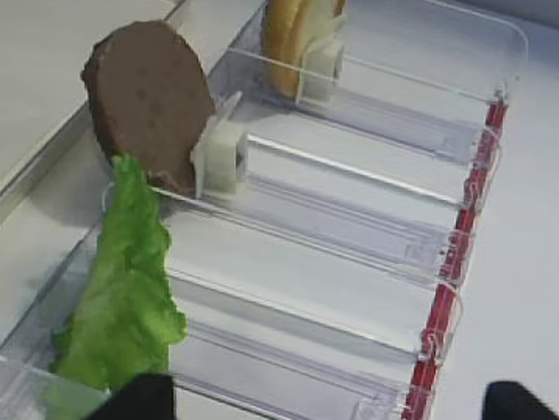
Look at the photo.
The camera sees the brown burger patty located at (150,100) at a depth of 38.2 centimeters.
